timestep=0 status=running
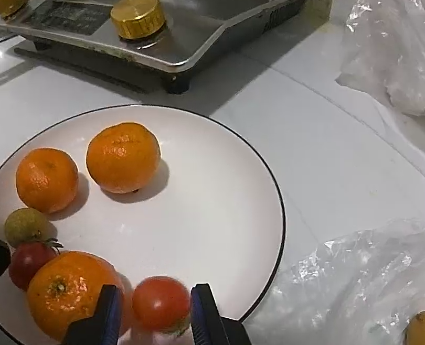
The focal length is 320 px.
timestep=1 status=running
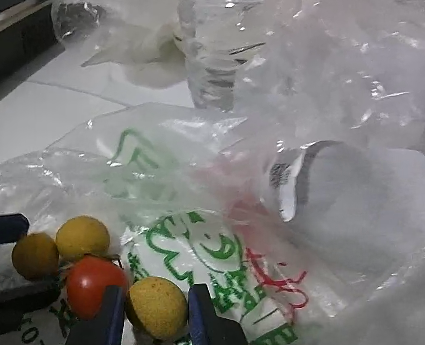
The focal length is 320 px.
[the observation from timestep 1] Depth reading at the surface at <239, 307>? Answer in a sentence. The estimated depth of the surface at <239, 307> from the camera is 133 mm.
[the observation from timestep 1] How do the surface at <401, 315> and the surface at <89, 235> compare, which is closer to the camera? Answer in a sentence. Between the surface at <401, 315> and the surface at <89, 235>, the one closer to the camera is the surface at <401, 315>.
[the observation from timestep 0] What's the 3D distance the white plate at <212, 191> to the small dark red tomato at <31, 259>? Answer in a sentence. The real-world distance between the white plate at <212, 191> and the small dark red tomato at <31, 259> is approximately 114 mm.
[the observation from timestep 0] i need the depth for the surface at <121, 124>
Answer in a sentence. Looking through the camera, the surface at <121, 124> is about 184 mm away.
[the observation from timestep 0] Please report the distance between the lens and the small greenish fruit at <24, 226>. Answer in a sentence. Along the camera's viewing axis, the small greenish fruit at <24, 226> is 151 mm out.
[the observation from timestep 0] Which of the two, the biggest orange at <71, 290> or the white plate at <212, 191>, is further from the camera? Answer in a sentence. Of the two, the biggest orange at <71, 290> and the white plate at <212, 191>, the farther is the white plate.
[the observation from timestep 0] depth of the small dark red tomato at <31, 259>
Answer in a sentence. Measured from the camera, the small dark red tomato at <31, 259> is 137 mm away.
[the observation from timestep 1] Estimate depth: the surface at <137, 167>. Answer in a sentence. From where the picture was taken, the surface at <137, 167> is about 166 mm away.
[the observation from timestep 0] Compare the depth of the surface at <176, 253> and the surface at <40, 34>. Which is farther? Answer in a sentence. In terms of distance to the camera, between the surface at <176, 253> and the surface at <40, 34> the larger belongs to the surface at <40, 34>.
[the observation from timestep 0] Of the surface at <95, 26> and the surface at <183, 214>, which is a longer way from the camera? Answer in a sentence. Between the surface at <95, 26> and the surface at <183, 214>, the greater distance from the camera belongs to the surface at <95, 26>.
